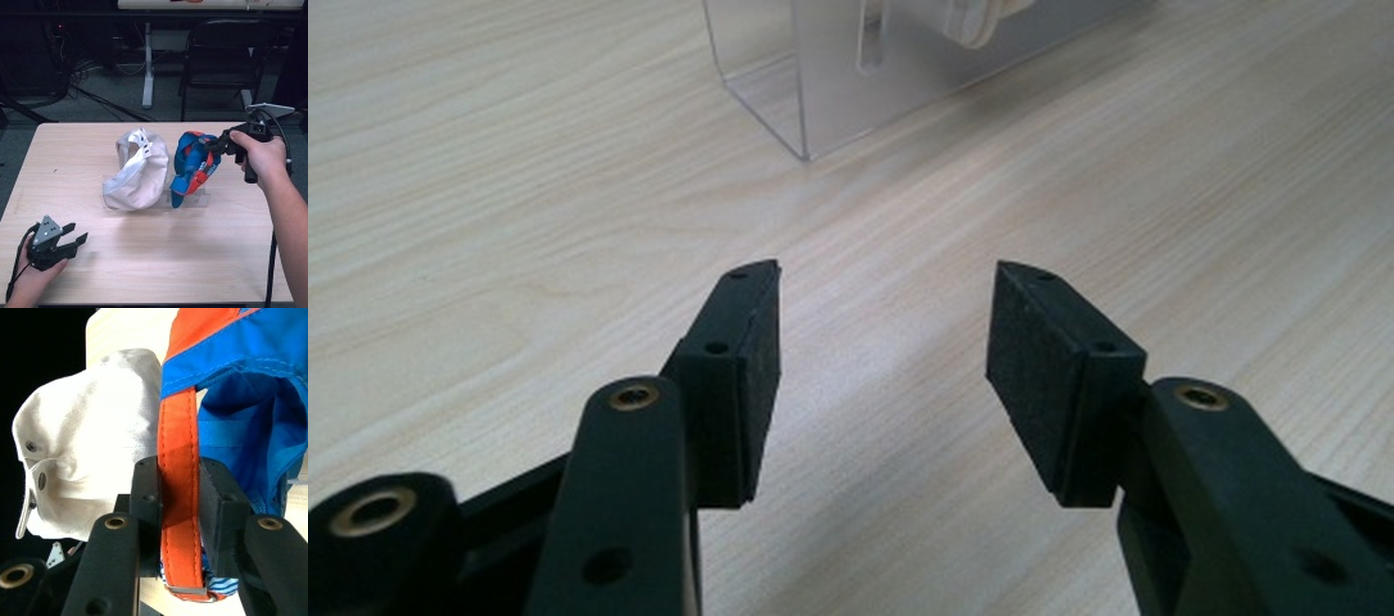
How far back from the lens is the spot at pixel x=1091, y=489? A rough figure will do. Answer: about 0.08m
Are the camera and the spot at pixel x=651, y=40 separated by more than 0.62m? Answer: nope
I need to know which is nearer the camera, the spot at pixel x=1061, y=468 or the spot at pixel x=672, y=30. Answer: the spot at pixel x=1061, y=468
camera to the spot at pixel x=1037, y=31 distance pls
A rough figure will do. Answer: about 0.23m
Could you estimate how far the spot at pixel x=493, y=491 is from the camera? A rough figure will do. Answer: about 0.07m
How much distance separates the camera from the spot at pixel x=721, y=520? A rough figure will do. Answer: about 0.13m
